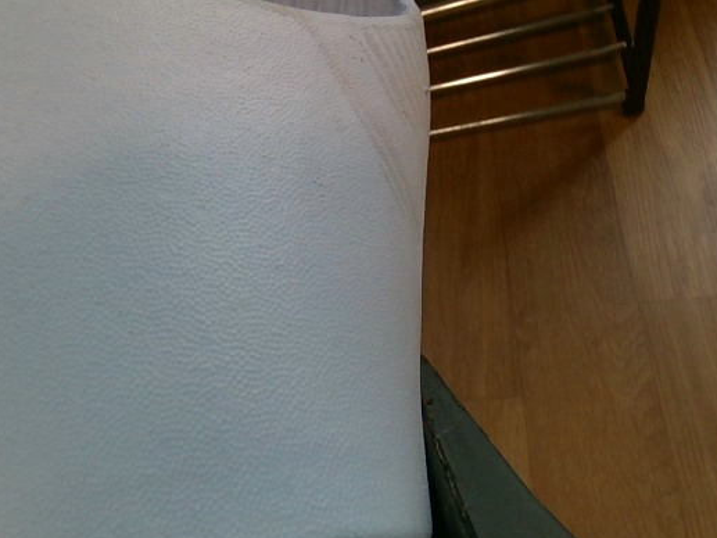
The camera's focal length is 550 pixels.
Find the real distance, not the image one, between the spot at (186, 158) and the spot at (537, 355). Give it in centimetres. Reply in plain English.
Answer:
The spot at (186, 158) and the spot at (537, 355) sit about 47.2 cm from each other.
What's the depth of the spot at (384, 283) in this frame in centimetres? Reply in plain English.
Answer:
The distance between the camera and the spot at (384, 283) comes out to 7.1 cm.
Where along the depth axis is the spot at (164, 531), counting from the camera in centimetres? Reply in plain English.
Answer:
Along the camera's viewing axis, the spot at (164, 531) is 5.5 cm out.
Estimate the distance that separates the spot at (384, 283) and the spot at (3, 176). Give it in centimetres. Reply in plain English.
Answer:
Straight-line distance, the spot at (384, 283) to the spot at (3, 176): 4.6 cm.
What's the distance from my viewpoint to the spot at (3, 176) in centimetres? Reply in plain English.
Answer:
Judging by eye, the spot at (3, 176) is 6.0 cm from the camera.
